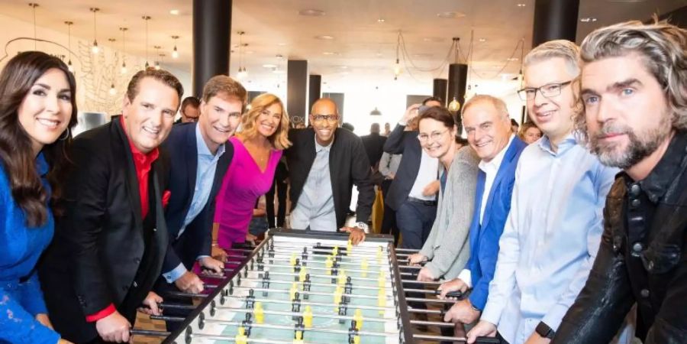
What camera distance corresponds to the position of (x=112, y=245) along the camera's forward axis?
2.04 meters

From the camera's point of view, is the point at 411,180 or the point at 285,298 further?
the point at 411,180

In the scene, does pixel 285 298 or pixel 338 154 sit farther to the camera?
pixel 338 154

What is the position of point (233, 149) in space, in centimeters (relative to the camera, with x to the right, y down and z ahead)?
(-67, -14, 321)

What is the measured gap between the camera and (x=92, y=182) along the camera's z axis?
1.94 metres

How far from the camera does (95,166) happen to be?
196cm

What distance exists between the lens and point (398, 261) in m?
2.81

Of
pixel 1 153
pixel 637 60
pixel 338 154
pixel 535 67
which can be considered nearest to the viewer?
pixel 637 60

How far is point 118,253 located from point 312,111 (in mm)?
2040

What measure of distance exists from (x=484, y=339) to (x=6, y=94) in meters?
1.76

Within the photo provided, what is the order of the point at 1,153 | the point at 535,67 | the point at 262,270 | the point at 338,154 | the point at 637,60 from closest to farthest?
the point at 637,60 → the point at 1,153 → the point at 535,67 → the point at 262,270 → the point at 338,154

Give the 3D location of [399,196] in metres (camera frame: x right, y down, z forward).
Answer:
(0.48, 0.21, 4.48)

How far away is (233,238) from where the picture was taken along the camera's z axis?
3.36 meters

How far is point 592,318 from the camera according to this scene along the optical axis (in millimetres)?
1455

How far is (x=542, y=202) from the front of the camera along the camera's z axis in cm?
195

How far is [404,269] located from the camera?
2729 millimetres

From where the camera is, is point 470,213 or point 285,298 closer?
point 285,298

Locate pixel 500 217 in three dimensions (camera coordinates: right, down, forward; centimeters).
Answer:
(67, 19, 227)

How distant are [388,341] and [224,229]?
6.13ft

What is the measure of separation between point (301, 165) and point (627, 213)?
2.83 m

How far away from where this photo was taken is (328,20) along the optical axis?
9.77 meters

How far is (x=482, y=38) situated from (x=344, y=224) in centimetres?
833

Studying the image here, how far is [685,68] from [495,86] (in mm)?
20179
